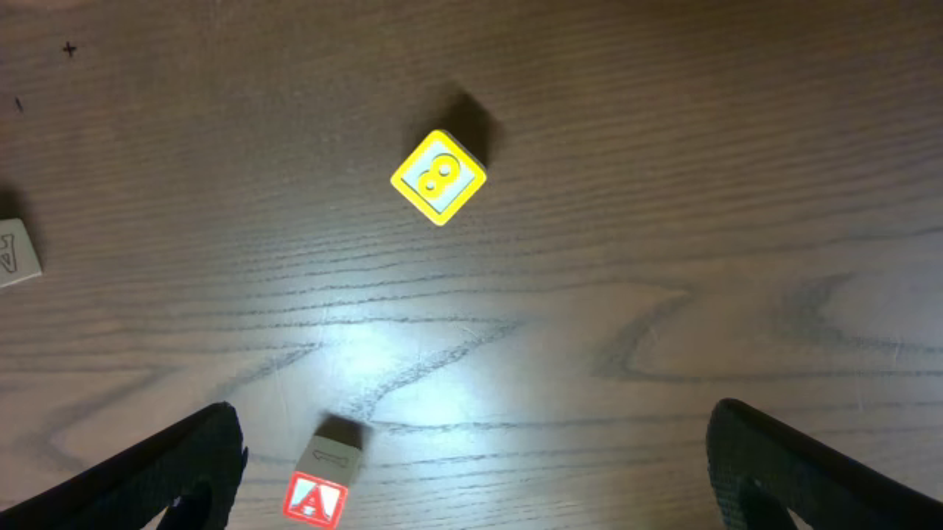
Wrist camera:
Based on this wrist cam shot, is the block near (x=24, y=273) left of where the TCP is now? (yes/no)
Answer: yes
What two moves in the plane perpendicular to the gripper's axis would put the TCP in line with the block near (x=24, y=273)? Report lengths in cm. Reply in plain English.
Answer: The sideways and vertical offset from the gripper's axis to the block near (x=24, y=273) is 22.3 centimetres left and 3.2 centimetres down.
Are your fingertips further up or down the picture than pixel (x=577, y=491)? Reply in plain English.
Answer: In the picture, the fingertips appear further up.
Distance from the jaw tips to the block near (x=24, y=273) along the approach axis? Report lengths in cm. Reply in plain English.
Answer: The remaining forward travel before the fingers are even with the block near (x=24, y=273) is 14.1 centimetres.
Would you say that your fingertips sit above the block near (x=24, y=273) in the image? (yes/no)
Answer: No.
